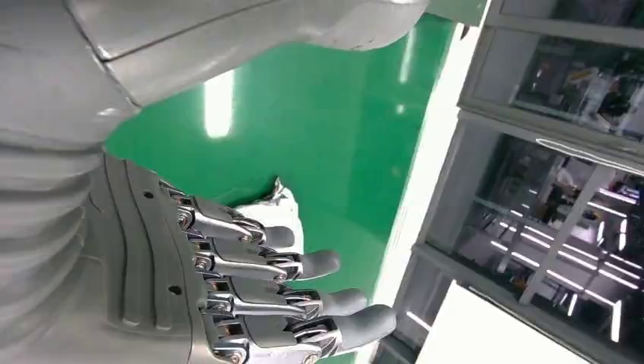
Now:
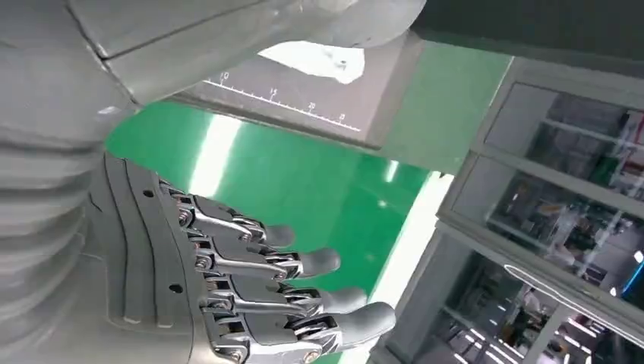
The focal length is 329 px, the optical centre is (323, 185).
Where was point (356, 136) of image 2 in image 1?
out of view
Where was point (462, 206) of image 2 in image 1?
[484, 93]
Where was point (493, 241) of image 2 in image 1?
[520, 122]
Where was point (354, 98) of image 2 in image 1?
out of view
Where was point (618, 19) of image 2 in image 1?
out of view
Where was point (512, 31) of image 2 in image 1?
out of view
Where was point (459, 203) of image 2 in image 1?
[480, 90]
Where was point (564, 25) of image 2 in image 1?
out of view
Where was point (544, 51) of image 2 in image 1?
out of view
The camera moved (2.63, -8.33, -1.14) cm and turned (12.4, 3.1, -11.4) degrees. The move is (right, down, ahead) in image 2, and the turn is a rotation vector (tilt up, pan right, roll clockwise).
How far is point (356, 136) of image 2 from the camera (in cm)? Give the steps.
In image 1: out of view, so can't triangulate
Depth by eye ≈ 41.5 cm
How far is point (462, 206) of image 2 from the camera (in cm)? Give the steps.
In image 1: (484, 93)
Lens distortion: small
With the camera's turn undone = (484, 93) rotated by (-12.4, -3.1, 11.4) degrees = (466, 197)
Shift in y = 197 − 206 = -9 px, too small to triangulate
Depth by eye ≈ 273.3 cm
